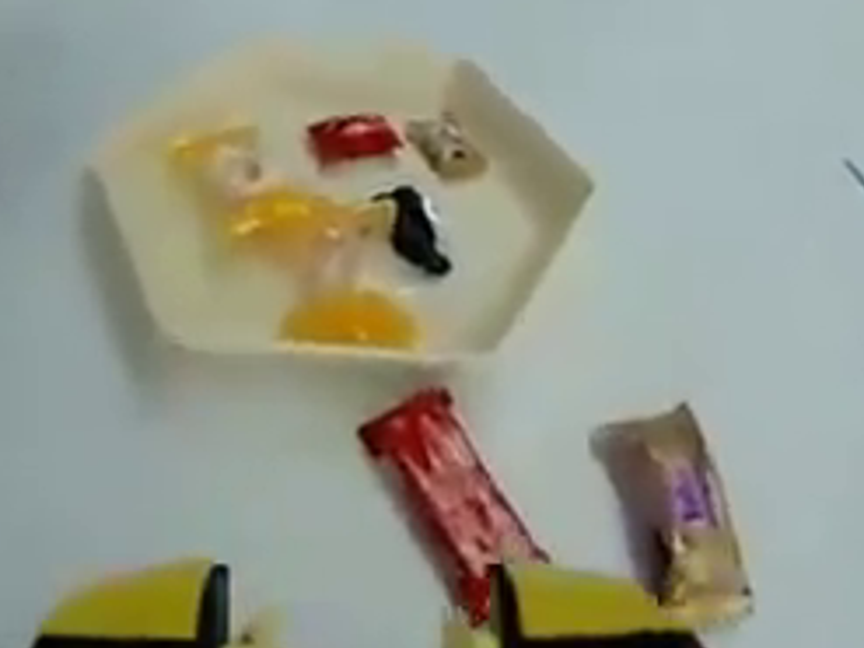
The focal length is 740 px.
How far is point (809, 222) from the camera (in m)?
0.365
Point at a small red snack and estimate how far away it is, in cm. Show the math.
Location: (358, 138)
Edges: (309, 147), (395, 129)
Apparent size = √((395 - 309)² + (147 - 129)²) = 88 px
Real size ≈ 4.2 cm
Depth = focal length · real size / apparent size = 740 · 4.2 / 88 = 35.3 cm
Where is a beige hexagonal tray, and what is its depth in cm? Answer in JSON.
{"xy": [218, 299], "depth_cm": 29.2}
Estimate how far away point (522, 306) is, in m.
0.267
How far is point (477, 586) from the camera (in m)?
0.211
